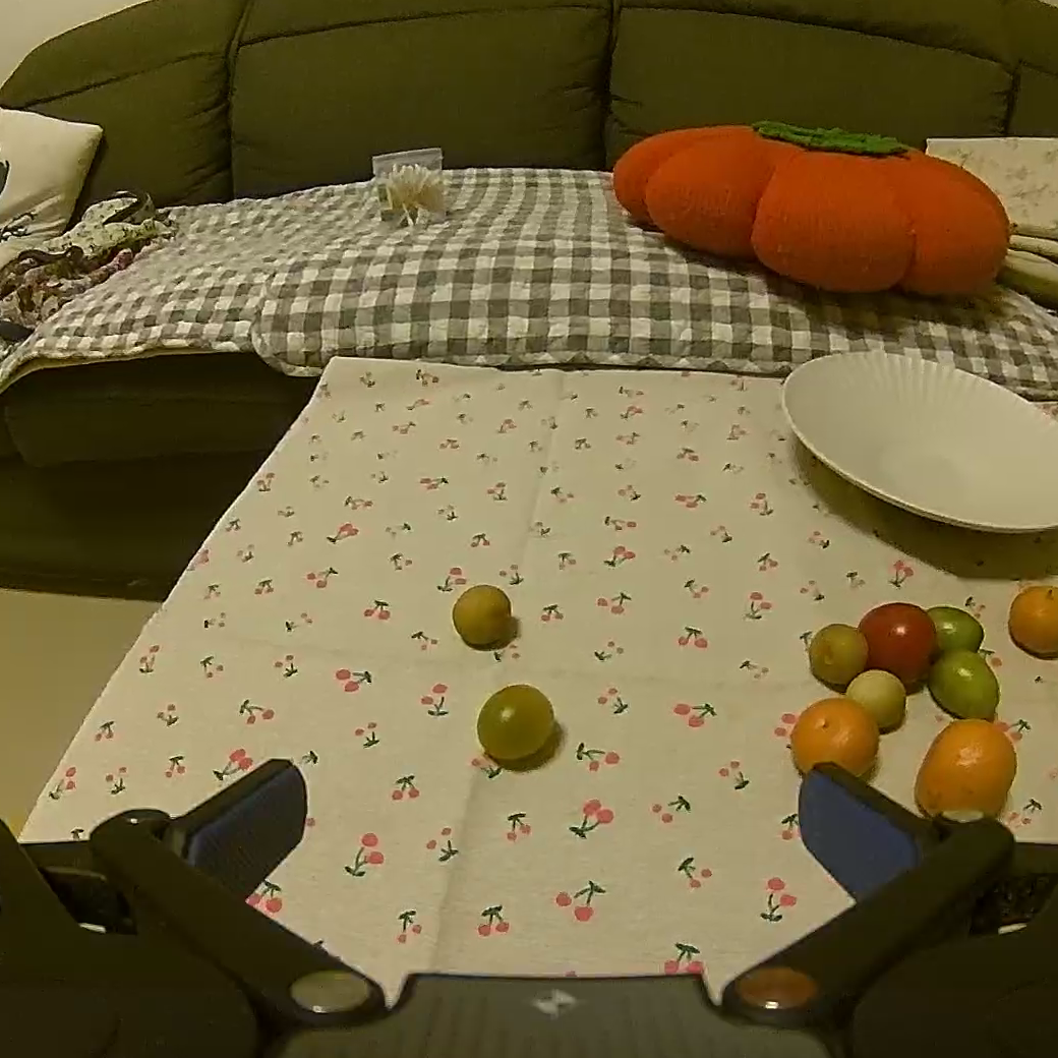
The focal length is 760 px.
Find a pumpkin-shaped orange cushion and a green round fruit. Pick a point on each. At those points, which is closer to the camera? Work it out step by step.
Pumpkin-shaped orange cushion: pixel (836, 221), depth ≈ 49.2 cm
Green round fruit: pixel (514, 721), depth ≈ 29.3 cm
Compare the depths: 29.3 < 49.2
Answer: green round fruit
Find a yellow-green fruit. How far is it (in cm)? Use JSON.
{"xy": [480, 615], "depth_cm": 34.2}
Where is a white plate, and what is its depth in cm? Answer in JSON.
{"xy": [927, 436], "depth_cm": 47.6}
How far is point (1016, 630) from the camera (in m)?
0.332
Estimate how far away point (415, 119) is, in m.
0.919
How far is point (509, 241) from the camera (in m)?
0.596
